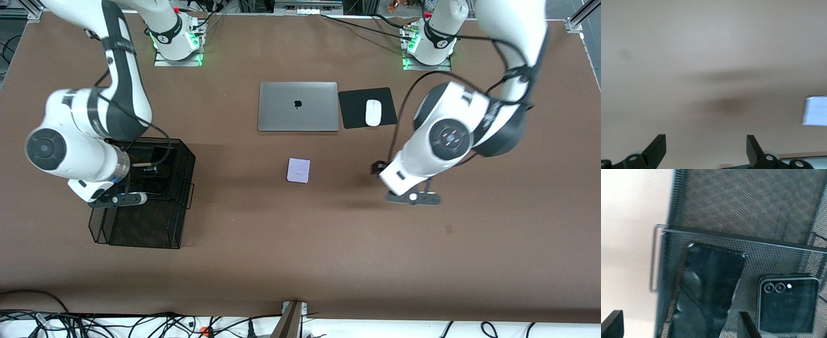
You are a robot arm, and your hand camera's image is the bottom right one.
With the gripper opened to 10 cm, will the black flip phone @ (x=787, y=305) fit between the fingers? -> Yes.
